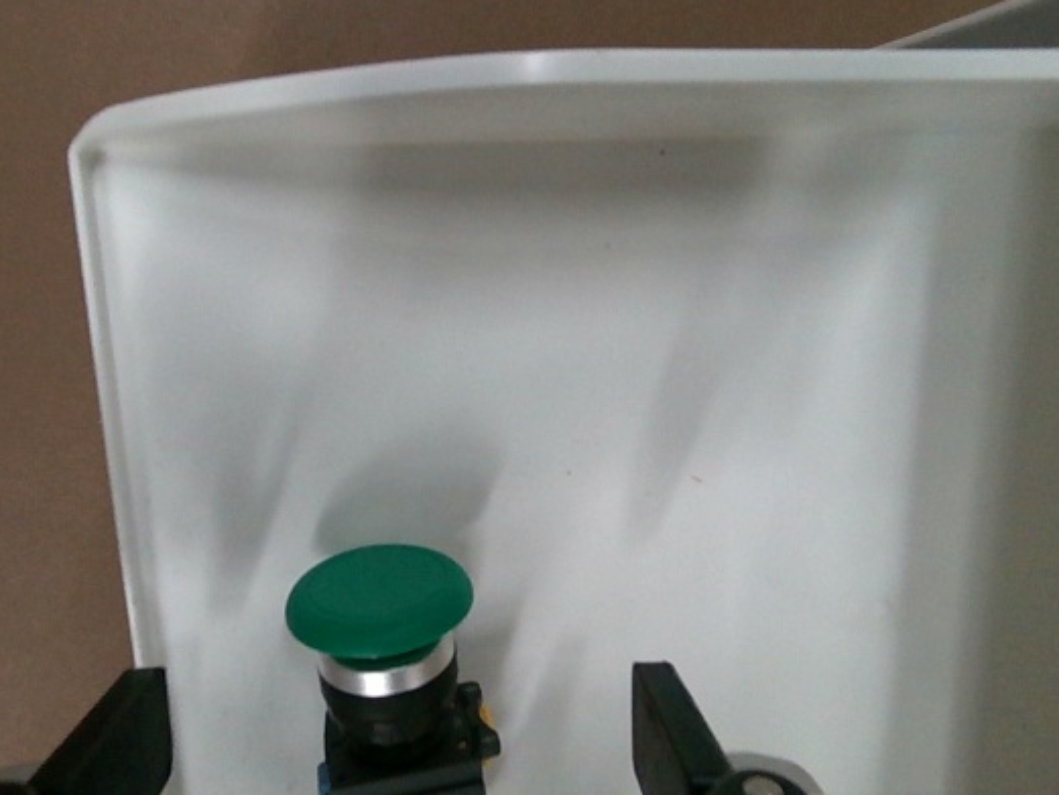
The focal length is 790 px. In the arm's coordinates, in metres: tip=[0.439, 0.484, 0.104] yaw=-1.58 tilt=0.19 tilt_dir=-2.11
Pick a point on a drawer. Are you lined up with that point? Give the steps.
Drawer: pixel (122, 511)
Going straight down, the gripper lands at: (400, 678)
Error right in the picture ≈ -0.054 m
Error up in the picture ≈ 0.037 m
Picture right, in the arm's axes = (cos(yaw), sin(yaw)) = (cos(-1.58), sin(-1.58)) = (-0.009, -1.000)
Picture up, in the arm's axes = (-sin(yaw), cos(yaw)) = (1.000, -0.009)
Move = error right · picture right + error up · picture up = -0.054 · (-0.009, -1.000) + 0.037 · (1.000, -0.009) = (0.037, 0.054) m
Goal = tip + move = (0.439, 0.484) + (0.037, 0.054) = (0.476, 0.538) m
Length of the move = √(0.037² + 0.054²) = 0.065 m
Lined up (within 0.02 m)? 0.065 ≥ 0.02, so no
